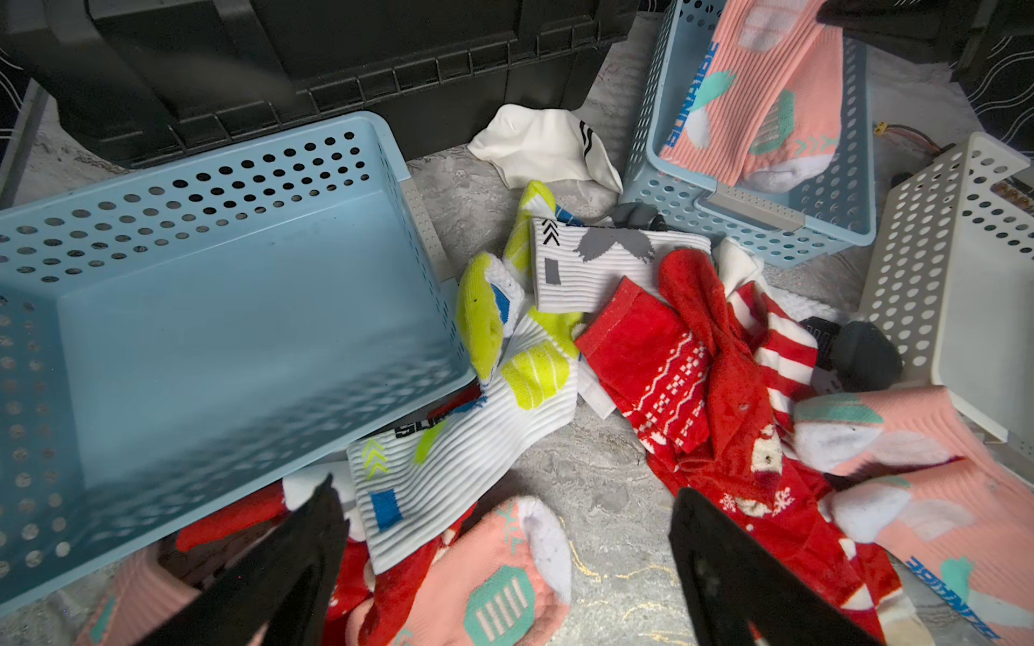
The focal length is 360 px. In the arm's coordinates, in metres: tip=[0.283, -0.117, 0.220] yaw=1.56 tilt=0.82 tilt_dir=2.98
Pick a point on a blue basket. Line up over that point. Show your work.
Blue basket: pixel (224, 168)
Spot straight below the gripper: (474, 469)
Gap right in the picture: about -0.183 m
Gap up in the picture: about 0.189 m
Picture right, in the arm's axes = (cos(yaw), sin(yaw)) = (cos(1.56), sin(1.56)) = (0.011, 1.000)
Picture up, in the arm's axes = (-sin(yaw), cos(yaw)) = (-1.000, 0.011)
Move = gap right * picture right + gap up * picture up = -0.183 * (0.011, 1.000) + 0.189 * (-1.000, 0.011) = (-0.191, -0.181) m
Target = tip + move = (0.283, -0.117) + (-0.191, -0.181) = (0.092, -0.298) m
Distance to move = sqrt((-0.191)^2 + (-0.181)^2) = 0.263 m
Lined up before moving (within 0.02 m)? 0.263 >= 0.02, so no
